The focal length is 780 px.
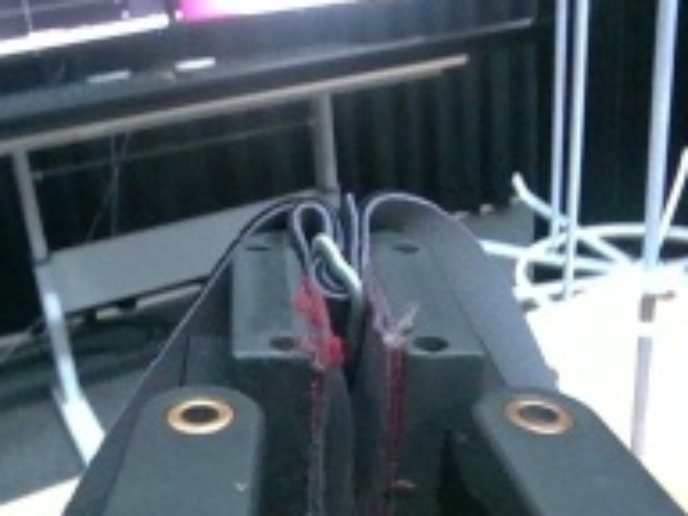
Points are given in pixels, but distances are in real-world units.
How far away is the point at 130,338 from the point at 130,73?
0.784 m

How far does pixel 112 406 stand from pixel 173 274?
1.142 feet

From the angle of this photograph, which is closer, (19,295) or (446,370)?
(446,370)

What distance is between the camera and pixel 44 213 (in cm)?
193.2

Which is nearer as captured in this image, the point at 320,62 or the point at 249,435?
the point at 249,435

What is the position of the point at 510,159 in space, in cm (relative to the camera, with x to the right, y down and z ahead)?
(58.0, -34.9, 285.8)

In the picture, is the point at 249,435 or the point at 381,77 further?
the point at 381,77

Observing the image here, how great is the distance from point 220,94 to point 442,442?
1.171 m

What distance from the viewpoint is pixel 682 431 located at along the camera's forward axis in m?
0.576

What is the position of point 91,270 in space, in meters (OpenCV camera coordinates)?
(-0.586, 0.029, 1.742)

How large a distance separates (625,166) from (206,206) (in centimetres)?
112.4

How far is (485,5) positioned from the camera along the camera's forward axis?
102.62 inches

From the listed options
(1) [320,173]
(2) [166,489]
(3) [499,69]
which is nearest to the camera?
(2) [166,489]

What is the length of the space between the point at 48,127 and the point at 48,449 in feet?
2.753

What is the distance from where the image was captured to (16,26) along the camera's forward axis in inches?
58.17

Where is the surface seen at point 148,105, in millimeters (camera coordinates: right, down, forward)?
(-296, -230, 1149)

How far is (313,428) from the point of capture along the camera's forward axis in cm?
8.2

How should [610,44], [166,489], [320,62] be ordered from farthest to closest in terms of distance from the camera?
1. [610,44]
2. [320,62]
3. [166,489]

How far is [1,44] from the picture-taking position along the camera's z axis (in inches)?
57.87

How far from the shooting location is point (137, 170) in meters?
2.049

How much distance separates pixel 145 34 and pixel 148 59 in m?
0.089

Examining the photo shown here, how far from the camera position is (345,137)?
2.491 metres

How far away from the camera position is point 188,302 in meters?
2.312
